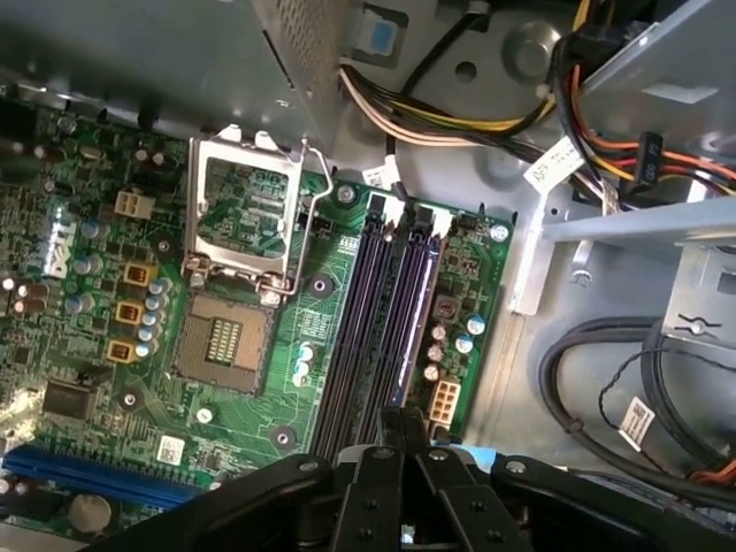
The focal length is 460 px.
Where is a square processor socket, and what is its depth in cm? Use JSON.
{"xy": [225, 336], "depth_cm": 21.1}
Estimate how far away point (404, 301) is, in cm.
20.5
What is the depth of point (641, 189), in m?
0.184
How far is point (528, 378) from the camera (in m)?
0.227
